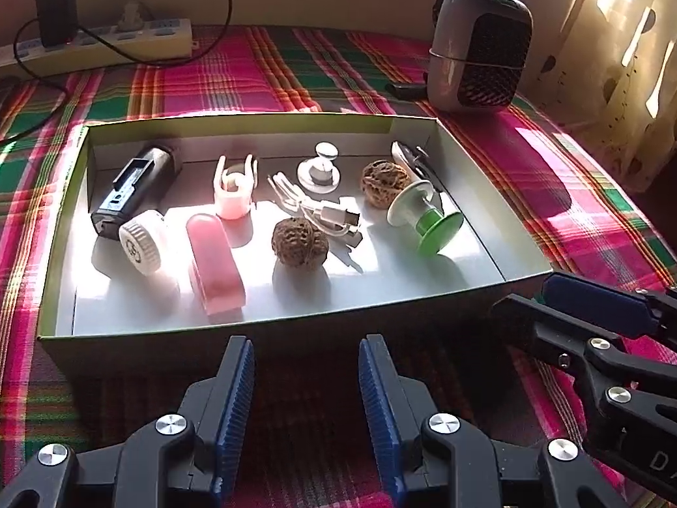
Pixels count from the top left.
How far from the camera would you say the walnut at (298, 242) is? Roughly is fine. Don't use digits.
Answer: Nineteen centimetres.
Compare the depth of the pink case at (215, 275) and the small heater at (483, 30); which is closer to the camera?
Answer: The pink case.
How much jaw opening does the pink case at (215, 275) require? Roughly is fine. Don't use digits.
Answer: Two centimetres.
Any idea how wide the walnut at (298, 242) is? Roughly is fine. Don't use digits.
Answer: Three centimetres.
